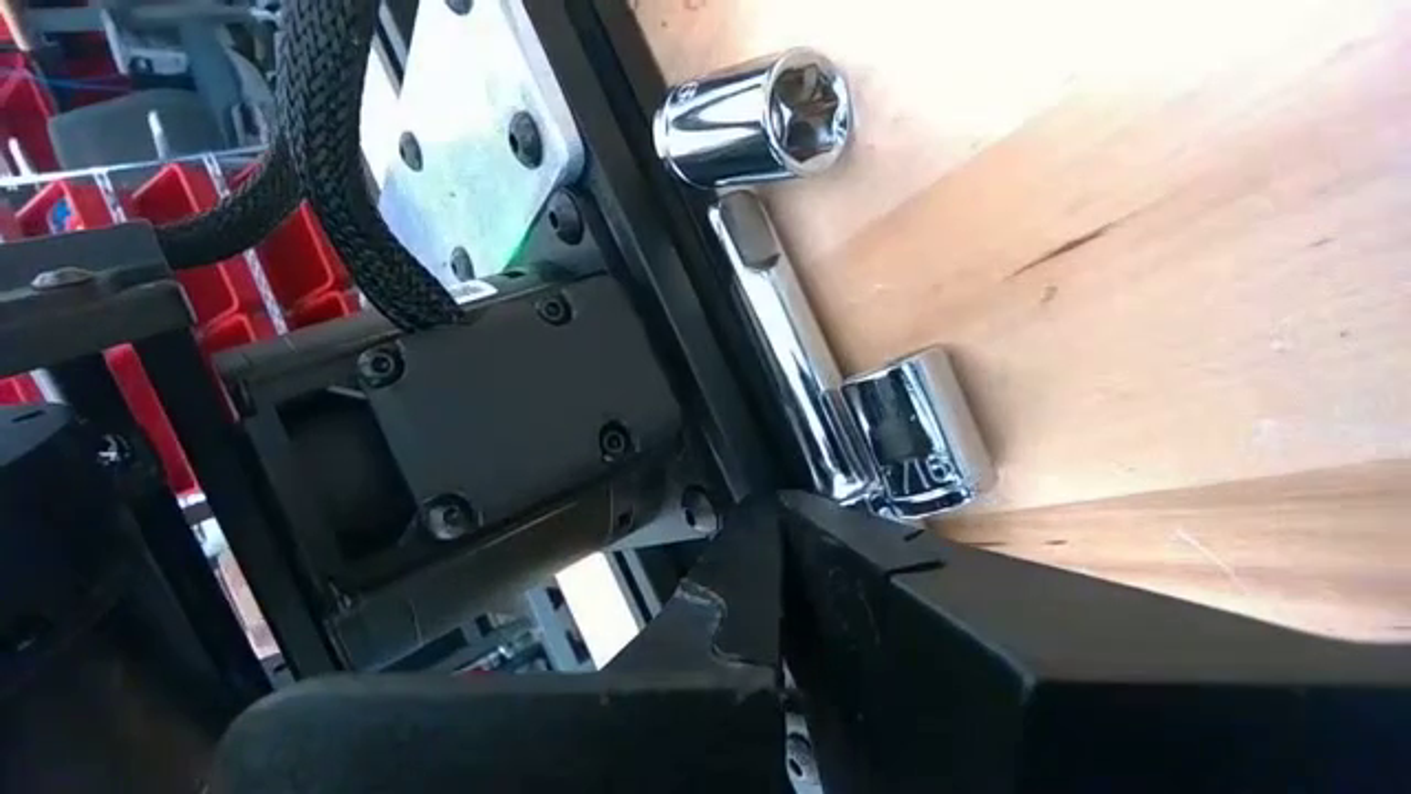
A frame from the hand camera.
> The small shiny silver cylinder located at (752, 124): how wide, in meters? Tell me briefly.
0.016m wide.
> How far off is the small shiny silver cylinder located at (752, 124) from whoever took this picture, in meters? Tell me briefly.
The small shiny silver cylinder located at (752, 124) sits about 0.098m away.
